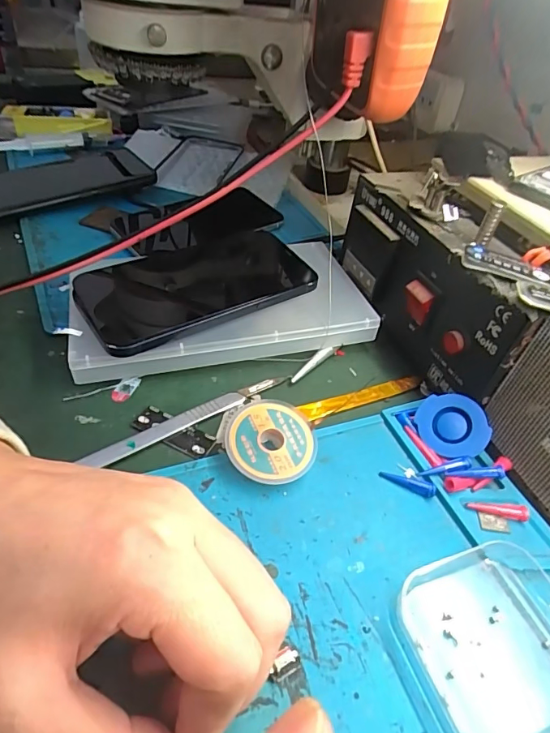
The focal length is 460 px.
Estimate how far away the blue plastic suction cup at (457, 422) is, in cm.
24.8
